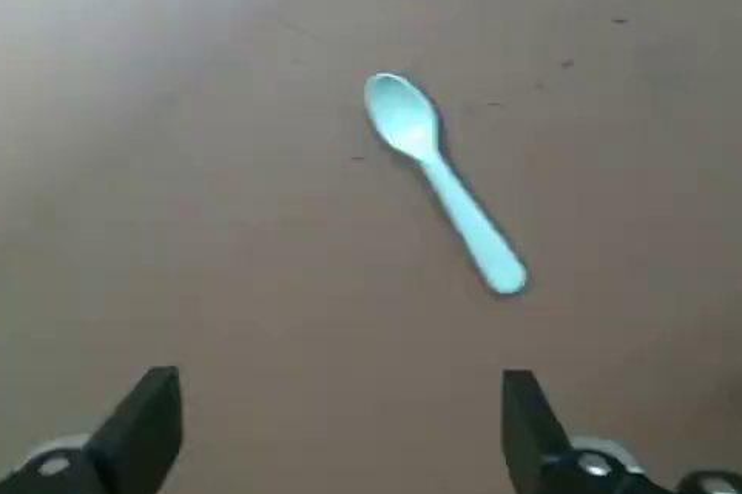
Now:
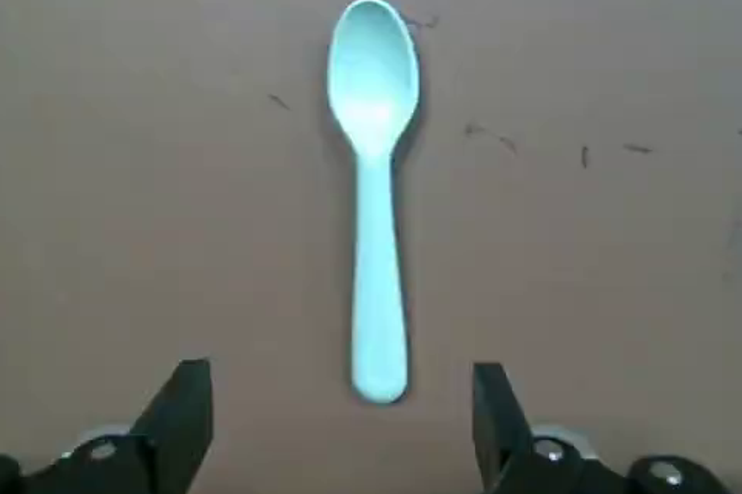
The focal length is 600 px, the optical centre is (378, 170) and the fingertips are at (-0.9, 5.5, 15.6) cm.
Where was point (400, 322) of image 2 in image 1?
[500, 238]
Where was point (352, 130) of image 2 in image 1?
[404, 147]
